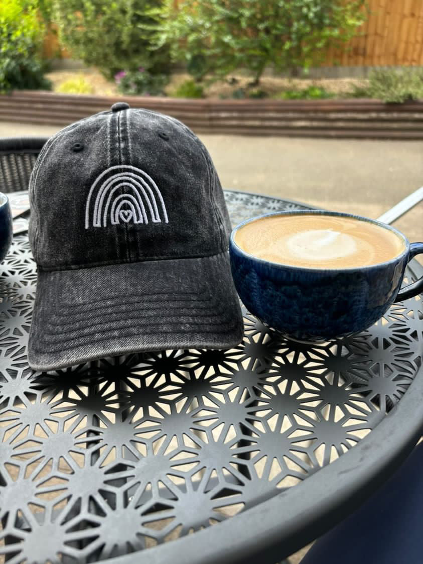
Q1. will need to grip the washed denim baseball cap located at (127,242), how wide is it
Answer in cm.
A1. 19.0 cm.

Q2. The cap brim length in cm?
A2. 15.1 cm.

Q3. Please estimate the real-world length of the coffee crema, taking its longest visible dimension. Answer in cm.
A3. 12.1 cm.

